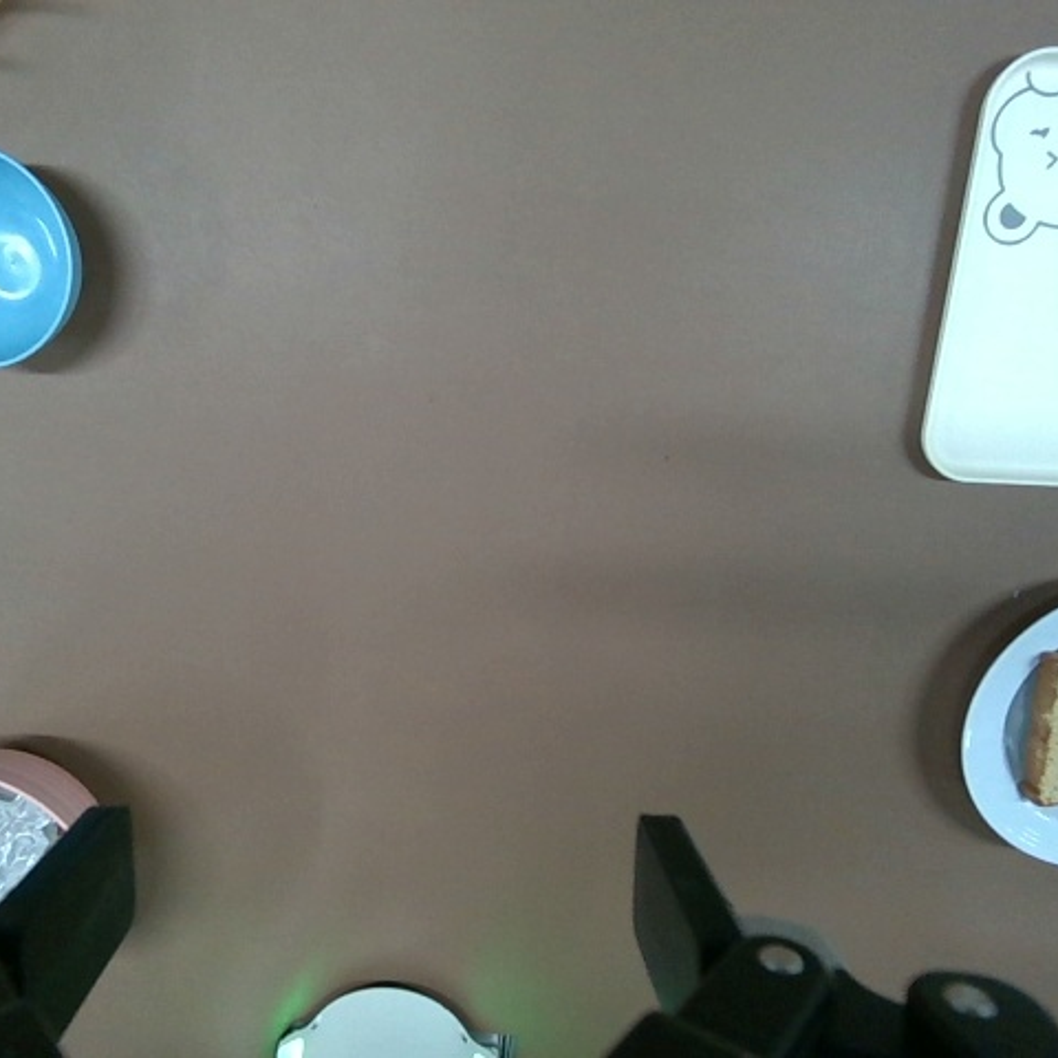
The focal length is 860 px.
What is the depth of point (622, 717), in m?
0.634
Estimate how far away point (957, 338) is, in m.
0.560
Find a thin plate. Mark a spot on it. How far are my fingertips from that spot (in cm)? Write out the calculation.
Where the fingertips would meet: at (385, 862), depth ≈ 16.4 cm
Thin plate: at (1032, 406), depth ≈ 56.8 cm
Ahead = object depth − fingertip depth = 56.8 − 16.4 = 40.4 cm
Right of the fingertips ≈ 40.8 cm
Down from the fingertips ≈ -15.1 cm
Distance = √(ahead² + right² + down²) = √(40.4² + 40.8² + (-15.1)²) = 59.4 cm
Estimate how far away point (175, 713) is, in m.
0.648
